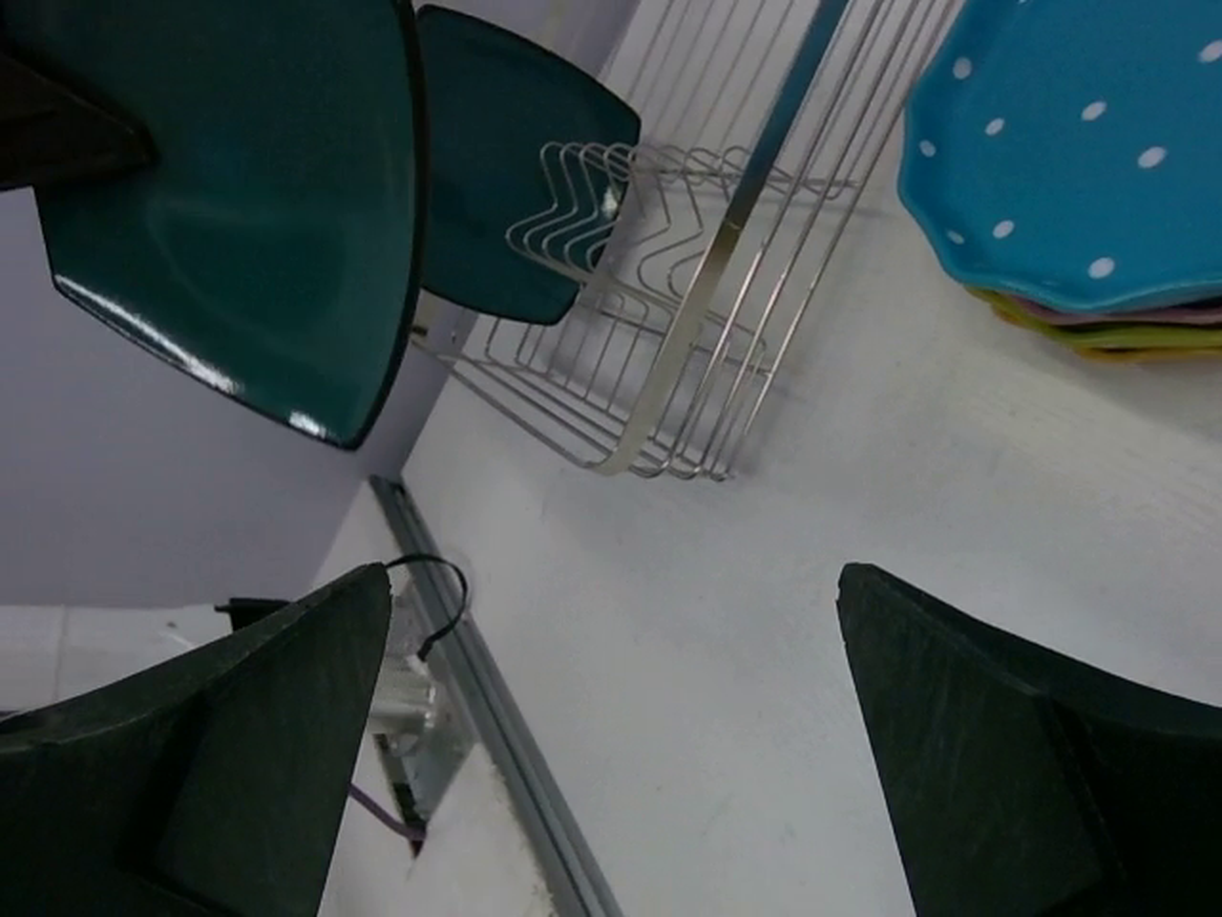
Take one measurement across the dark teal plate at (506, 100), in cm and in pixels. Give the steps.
Physical span: about 18.1 cm
Edge pixels: (440, 295), (540, 47)
Apparent span = sqrt((540 - 440)^2 + (295 - 47)^2) = 267 px
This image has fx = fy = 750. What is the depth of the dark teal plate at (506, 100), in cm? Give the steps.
Depth = focal length * physical span / apparent span = 750 * 18.1 / 267 = 50.8 cm
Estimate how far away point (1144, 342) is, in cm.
25.5
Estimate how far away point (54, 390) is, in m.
0.664
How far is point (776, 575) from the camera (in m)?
0.395
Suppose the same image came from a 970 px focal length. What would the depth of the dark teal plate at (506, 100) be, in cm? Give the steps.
Depth = focal length * physical span / apparent span = 970 * 18.1 / 267 = 65.8 cm
